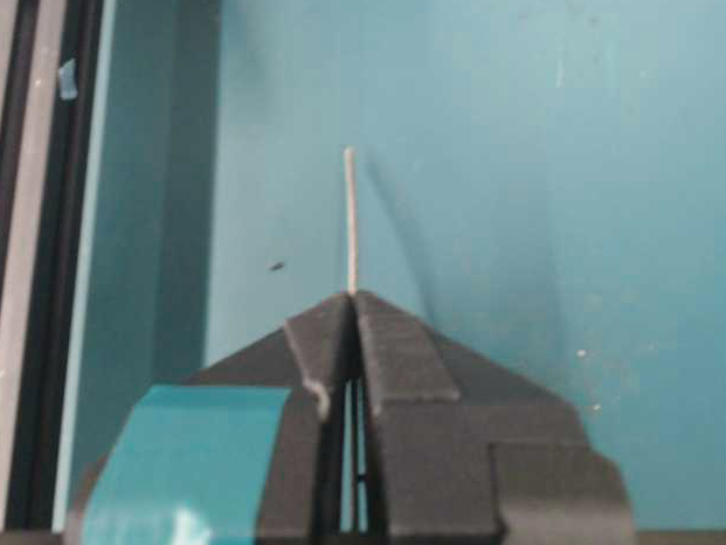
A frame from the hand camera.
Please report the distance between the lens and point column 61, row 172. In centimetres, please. 18.1 cm
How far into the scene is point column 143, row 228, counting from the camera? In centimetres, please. 20.7 cm
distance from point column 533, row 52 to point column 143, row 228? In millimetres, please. 119 mm
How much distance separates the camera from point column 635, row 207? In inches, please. 7.8 in
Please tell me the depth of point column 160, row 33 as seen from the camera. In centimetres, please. 22.5 cm
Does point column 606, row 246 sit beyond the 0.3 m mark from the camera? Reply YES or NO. NO
